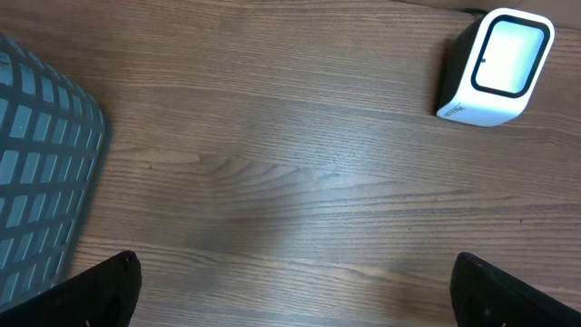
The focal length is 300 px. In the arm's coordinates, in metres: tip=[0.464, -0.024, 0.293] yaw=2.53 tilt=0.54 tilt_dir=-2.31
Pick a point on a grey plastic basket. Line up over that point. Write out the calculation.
Grey plastic basket: pixel (55, 136)
Going straight down, the gripper lands at: (273, 207)
Gap right in the picture ≈ -0.206 m
Gap up in the picture ≈ 0.071 m
Picture right, in the arm's axes = (cos(yaw), sin(yaw)) = (cos(2.53), sin(2.53)) = (-0.819, 0.574)
Picture up, in the arm's axes = (-sin(yaw), cos(yaw)) = (-0.574, -0.819)
Move = gap right · picture right + gap up · picture up = -0.206 · (-0.819, 0.574) + 0.071 · (-0.574, -0.819) = (0.128, -0.176) m
New position = tip + move = (0.464, -0.024) + (0.128, -0.176) = (0.592, -0.200) m
Length of the move = √(0.128² + (-0.176)²) = 0.218 m
Lined up before the move (within 0.02 m)? 0.218 ≥ 0.02, so no
